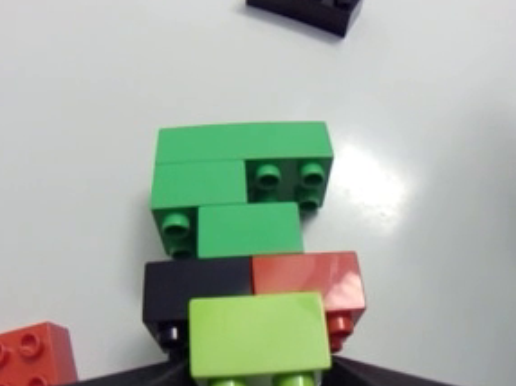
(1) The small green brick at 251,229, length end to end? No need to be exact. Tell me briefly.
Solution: close to 3 cm
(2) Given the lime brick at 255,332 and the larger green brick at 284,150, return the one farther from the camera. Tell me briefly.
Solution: The larger green brick is the more distant one.
